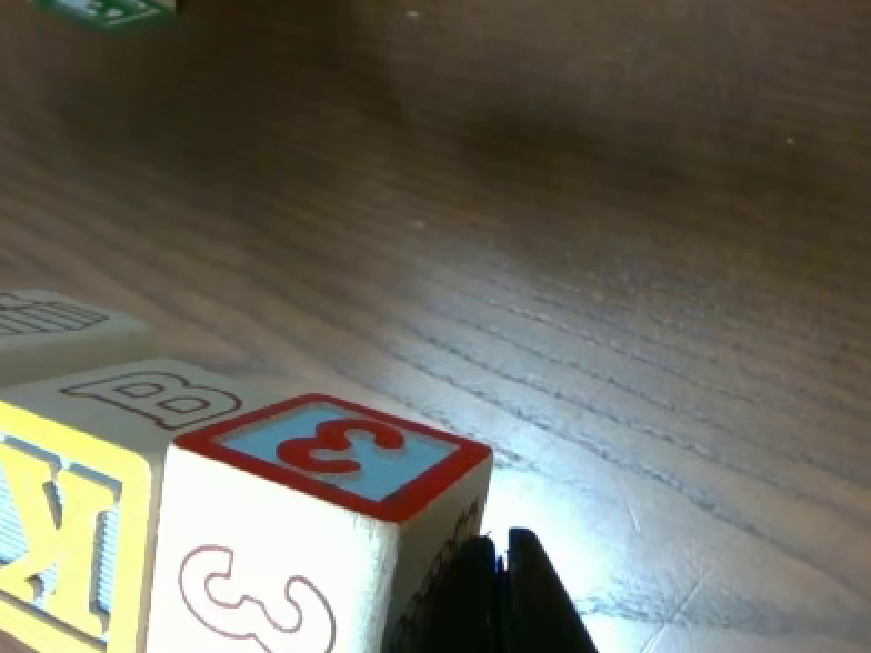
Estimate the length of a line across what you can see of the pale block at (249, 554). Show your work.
True size ≈ 3.3 cm
Opposite edges: (158, 530), (417, 599)
Size in the image = √((417 − 158)² + (599 − 530)²) = 268 px
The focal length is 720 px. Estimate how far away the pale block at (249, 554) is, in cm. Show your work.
Depth = focal length × true size / size in the image = 720 × 3.3 / 268 = 8.9 cm
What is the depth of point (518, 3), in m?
0.195
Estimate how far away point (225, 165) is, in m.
0.231
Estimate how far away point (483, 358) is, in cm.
20.6
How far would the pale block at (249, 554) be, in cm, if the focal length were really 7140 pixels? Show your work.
Depth = focal length × true size / size in the image = 7140 × 3.3 / 268 = 87.9 cm
